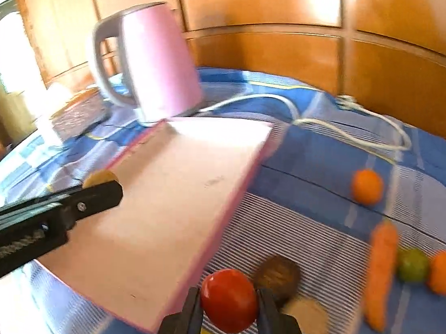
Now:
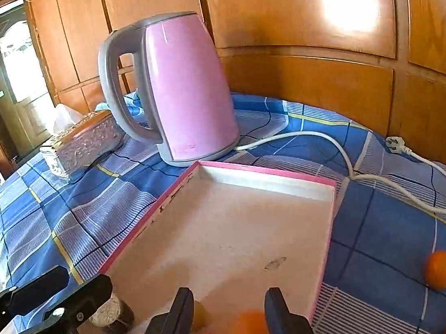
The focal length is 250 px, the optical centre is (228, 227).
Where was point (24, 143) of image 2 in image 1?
[17, 131]
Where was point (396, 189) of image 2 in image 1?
[333, 130]
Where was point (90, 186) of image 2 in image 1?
[80, 149]
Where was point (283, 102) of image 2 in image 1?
[245, 72]
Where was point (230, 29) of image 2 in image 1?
[200, 14]
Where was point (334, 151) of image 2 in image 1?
[283, 106]
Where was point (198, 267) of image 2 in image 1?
[155, 189]
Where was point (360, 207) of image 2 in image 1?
[296, 144]
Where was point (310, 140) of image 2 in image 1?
[263, 100]
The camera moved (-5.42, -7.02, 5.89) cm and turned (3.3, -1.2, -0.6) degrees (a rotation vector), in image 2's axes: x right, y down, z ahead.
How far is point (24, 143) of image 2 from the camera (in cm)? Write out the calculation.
Same point in image 1: (17, 131)
Lens distortion: too large to triangulate
Estimated depth ≈ 276.4 cm
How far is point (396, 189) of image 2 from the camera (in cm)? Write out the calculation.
Same point in image 1: (333, 130)
Lens distortion: too large to triangulate
Estimated depth ≈ 26.2 cm
